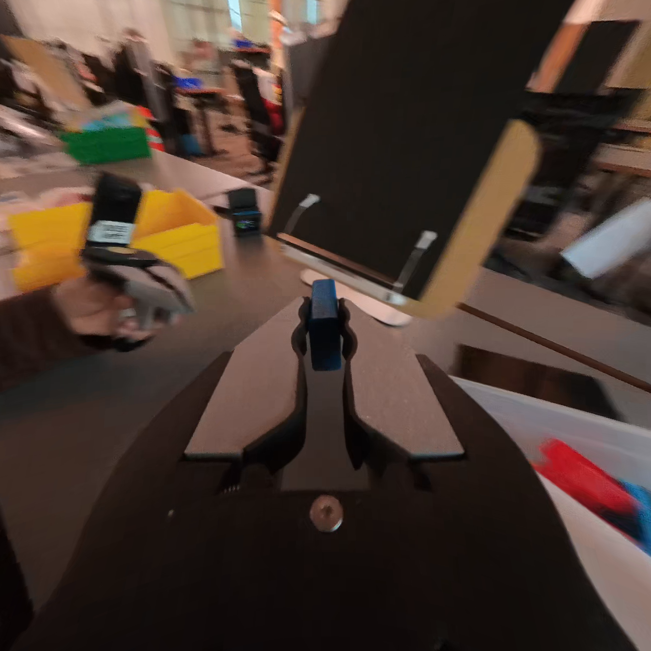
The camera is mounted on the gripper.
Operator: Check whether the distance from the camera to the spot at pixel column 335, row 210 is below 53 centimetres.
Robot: yes
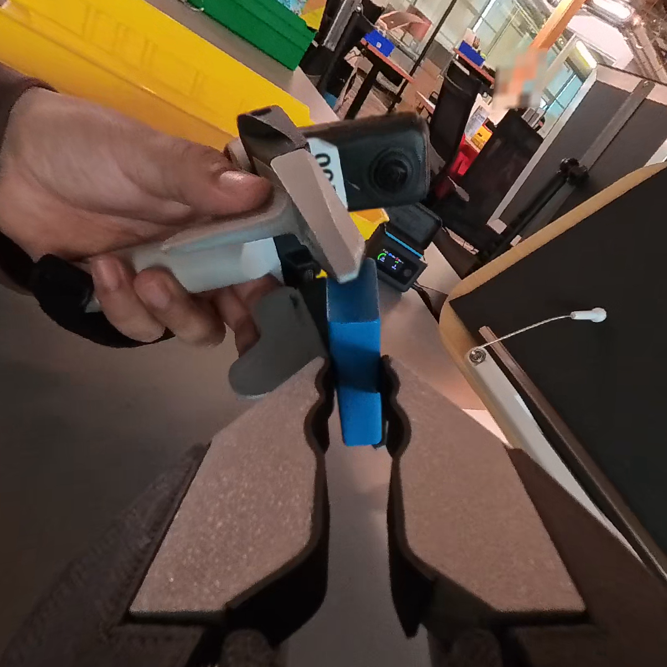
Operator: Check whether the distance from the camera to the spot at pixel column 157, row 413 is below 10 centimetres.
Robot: no
